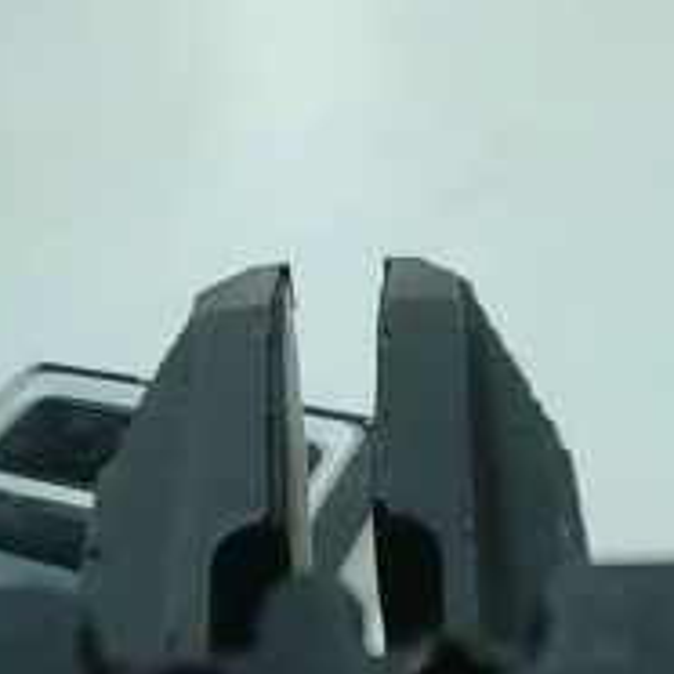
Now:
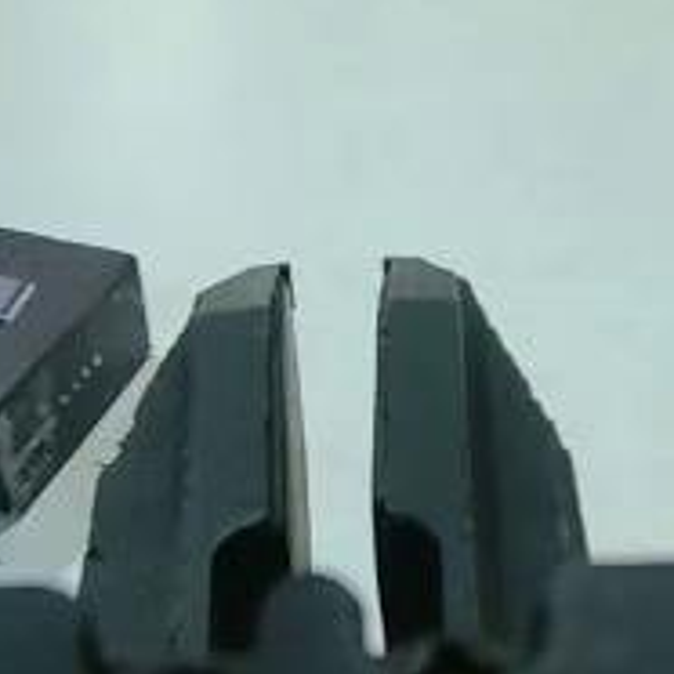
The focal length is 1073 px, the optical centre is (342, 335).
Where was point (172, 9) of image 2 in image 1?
[373, 110]
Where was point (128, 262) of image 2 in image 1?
hidden
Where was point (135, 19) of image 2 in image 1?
[341, 124]
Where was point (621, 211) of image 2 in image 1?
out of view
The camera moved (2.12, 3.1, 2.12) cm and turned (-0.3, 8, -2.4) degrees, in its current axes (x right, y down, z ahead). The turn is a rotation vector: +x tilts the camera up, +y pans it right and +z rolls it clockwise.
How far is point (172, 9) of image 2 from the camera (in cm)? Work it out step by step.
In image 1: (373, 110)
Lens distortion: small
With the camera's turn undone = (373, 110) rotated by (0.3, -8, 2.4) degrees = (232, 101)
Shift in y = 101 − 9 = 92 px
Pixels from centre = 101 − 335 = -234 px
Depth = (focal length × move down − pixels from centre × move ahead) / shift = (1073 × 3.1 − (-234) × 2.12) / 92 = (3326.3 − (-496.08)) / 92 = 3822.38 / 92 = 41.5 cm
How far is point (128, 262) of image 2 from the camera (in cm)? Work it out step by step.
In image 1: hidden, so can't triangulate
Depth ≈ 22.5 cm
